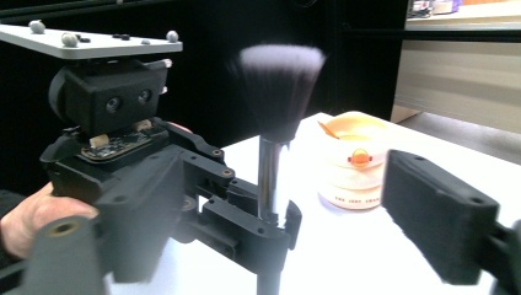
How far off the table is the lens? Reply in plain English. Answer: The camera is 24.6 centimeters above the table.
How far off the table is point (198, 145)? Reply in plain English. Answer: Relative to the table, the height of point (198, 145) is 17.7 centimeters.
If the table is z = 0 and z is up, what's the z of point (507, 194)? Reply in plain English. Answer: Measured up from the table, point (507, 194) is at 0.0 centimeters.
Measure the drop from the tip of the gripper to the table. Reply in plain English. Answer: The fingertips are 18.9 centimeters off the table.
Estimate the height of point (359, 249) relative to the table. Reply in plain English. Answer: Measured up from the table, point (359, 249) is at 0.0 centimeters.
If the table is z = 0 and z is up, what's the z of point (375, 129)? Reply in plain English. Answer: Relative to the table, the height of point (375, 129) is 8.8 centimeters.
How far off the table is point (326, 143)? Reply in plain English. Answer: Point (326, 143) is 9.4 centimeters above the table.
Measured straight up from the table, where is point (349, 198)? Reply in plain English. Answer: Relative to the table, the height of point (349, 198) is 2.6 centimeters.
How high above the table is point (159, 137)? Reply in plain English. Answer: Relative to the table, the height of point (159, 137) is 18.6 centimeters.
